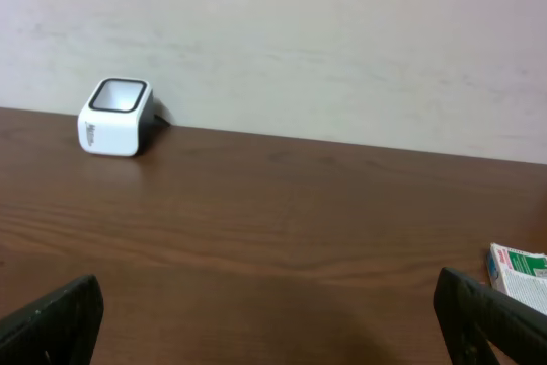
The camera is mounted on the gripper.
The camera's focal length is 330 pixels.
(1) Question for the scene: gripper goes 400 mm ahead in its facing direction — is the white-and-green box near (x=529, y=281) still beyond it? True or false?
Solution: False
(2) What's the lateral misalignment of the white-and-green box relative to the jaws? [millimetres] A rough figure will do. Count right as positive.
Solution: +268
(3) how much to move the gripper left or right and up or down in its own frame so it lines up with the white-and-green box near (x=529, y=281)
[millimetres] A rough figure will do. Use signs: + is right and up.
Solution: [+268, -158]
